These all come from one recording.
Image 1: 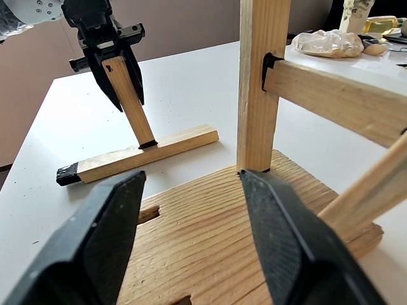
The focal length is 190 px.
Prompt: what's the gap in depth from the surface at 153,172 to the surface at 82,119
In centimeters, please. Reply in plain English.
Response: Just about 15 cm.

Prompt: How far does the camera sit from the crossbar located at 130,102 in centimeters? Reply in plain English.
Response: 26 cm from the camera.

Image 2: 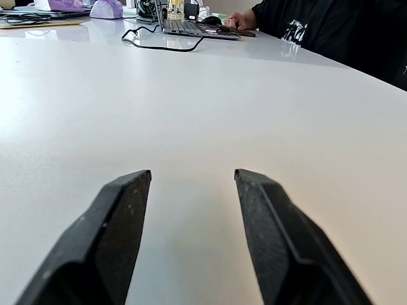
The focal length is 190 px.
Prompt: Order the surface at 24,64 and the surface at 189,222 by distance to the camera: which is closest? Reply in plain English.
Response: Going with the surface at 189,222.

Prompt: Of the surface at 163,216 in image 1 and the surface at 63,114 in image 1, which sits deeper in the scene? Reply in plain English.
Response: Farther: the surface at 63,114 in image 1

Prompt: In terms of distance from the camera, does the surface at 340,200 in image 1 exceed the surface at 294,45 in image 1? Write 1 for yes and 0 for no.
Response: 0

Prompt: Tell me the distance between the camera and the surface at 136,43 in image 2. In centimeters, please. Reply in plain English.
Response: 39 cm.

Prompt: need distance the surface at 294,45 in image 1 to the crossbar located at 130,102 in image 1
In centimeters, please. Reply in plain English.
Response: 62 cm or so.

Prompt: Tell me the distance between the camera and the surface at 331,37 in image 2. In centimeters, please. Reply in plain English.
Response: Close to 59 cm.

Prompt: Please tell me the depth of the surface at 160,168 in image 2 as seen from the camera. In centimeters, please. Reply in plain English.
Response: It's 13 cm away.

